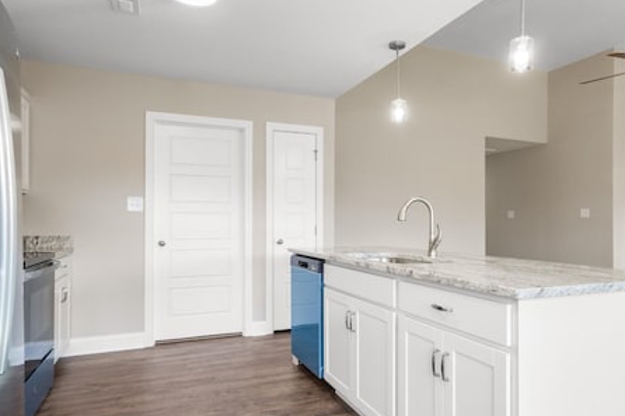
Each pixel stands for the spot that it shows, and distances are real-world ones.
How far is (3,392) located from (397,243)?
4175mm

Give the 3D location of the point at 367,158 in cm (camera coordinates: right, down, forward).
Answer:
(64, -56, 487)

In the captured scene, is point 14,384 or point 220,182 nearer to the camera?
point 14,384

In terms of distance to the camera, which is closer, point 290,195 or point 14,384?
point 14,384

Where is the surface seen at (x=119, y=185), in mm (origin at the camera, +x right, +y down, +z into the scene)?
(-1653, -192, 3836)

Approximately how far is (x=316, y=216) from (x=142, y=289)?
176cm

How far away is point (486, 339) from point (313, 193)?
10.5 feet

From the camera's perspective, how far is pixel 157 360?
3.48 metres

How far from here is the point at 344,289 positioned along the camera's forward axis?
96.9 inches

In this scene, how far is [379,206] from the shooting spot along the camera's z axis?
490 centimetres

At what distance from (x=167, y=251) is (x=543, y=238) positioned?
5.29m

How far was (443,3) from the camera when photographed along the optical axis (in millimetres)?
2512

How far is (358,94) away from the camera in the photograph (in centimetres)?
482

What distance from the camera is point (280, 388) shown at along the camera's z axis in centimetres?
282

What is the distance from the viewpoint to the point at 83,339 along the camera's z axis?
3.69 meters

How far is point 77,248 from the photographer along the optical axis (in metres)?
3.70

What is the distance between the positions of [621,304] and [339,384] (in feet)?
5.21

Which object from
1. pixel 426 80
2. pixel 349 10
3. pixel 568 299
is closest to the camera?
pixel 568 299

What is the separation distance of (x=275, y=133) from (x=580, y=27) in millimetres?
3623

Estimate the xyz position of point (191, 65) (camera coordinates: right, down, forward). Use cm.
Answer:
(-99, -118, 364)

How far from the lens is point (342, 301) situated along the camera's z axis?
247cm

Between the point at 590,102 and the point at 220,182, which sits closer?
the point at 220,182

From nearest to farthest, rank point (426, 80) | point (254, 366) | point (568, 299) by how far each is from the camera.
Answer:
point (568, 299) → point (254, 366) → point (426, 80)
